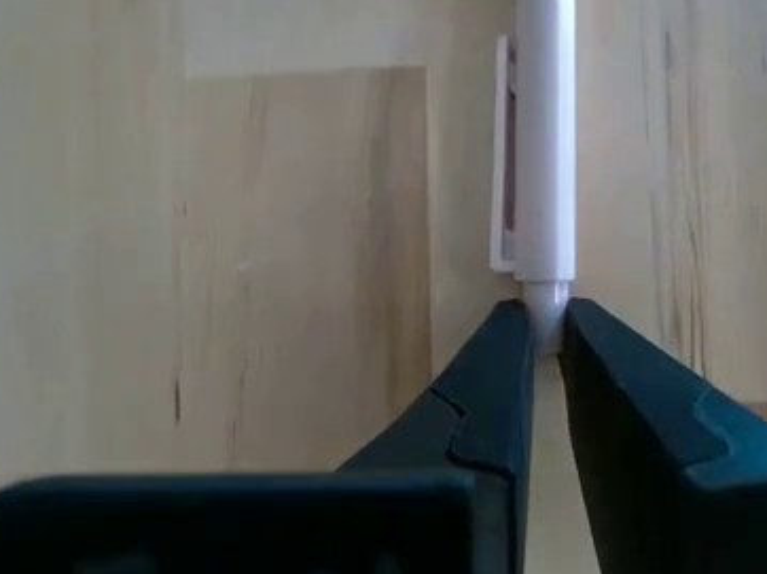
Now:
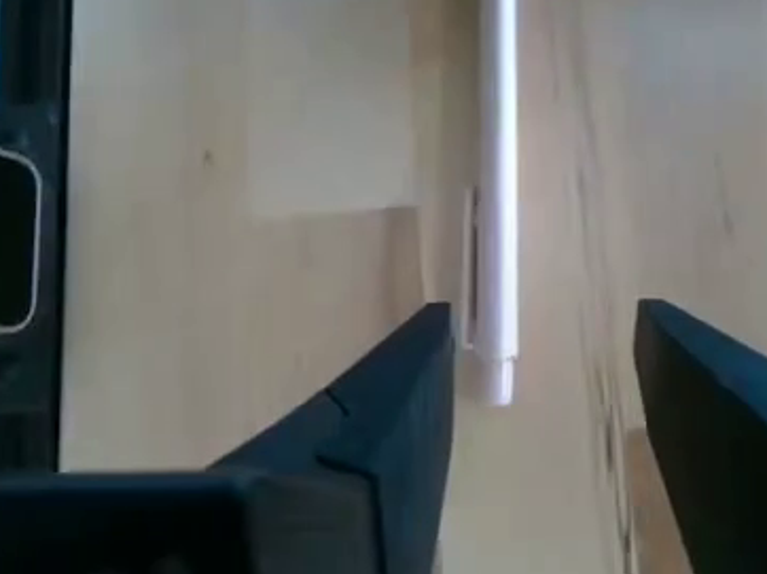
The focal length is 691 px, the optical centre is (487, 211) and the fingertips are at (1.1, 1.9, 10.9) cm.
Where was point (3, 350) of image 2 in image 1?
out of view
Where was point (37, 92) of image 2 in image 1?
out of view
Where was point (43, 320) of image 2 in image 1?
out of view
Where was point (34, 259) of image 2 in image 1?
out of view
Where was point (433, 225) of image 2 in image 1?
[445, 90]
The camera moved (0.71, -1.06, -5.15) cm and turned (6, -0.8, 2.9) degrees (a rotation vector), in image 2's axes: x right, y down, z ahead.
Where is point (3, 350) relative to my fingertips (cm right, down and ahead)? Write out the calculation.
Match in image 1: out of view, so can't triangulate
Depth by eye ≈ 17.0 cm
Right of the camera ≈ -12.1 cm
Down from the camera ≈ 3.5 cm
From the fingertips = (right, down, depth) - fingertips = (-12.1, 3.5, 17.0) - (1.1, 1.9, 10.9) = (-13.2, 1.6, 6.1) cm
Would closing now pinch that exact spot? no
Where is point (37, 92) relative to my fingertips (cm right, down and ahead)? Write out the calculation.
Match in image 1: out of view, so can't triangulate
Depth by eye ≈ 18.4 cm
Right of the camera = (x - centre x) * depth / focal length = (37 - 487) * 18.4 / 691 = -12.0 cm
Down from the camera = (y - centre y) * depth / focal length = (92 - 211) * 18.4 / 691 = -3.2 cm
From the fingertips = (right, down, depth) - fingertips = (-12.0, -3.2, 18.4) - (1.1, 1.9, 10.9) = (-13.1, -5.1, 7.5) cm
Would closing now pinch that exact spot? no
